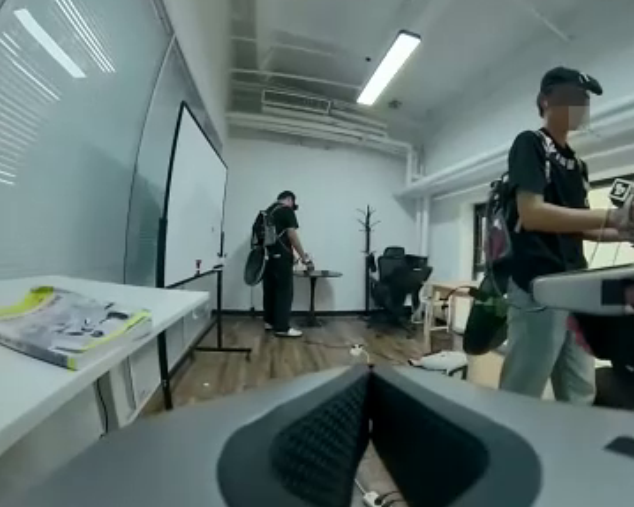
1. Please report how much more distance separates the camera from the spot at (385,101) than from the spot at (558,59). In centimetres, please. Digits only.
190
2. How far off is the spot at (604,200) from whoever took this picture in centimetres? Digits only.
137
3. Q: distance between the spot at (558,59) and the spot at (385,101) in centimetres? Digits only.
228
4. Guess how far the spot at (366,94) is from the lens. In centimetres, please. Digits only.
258
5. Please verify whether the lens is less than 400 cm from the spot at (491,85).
yes
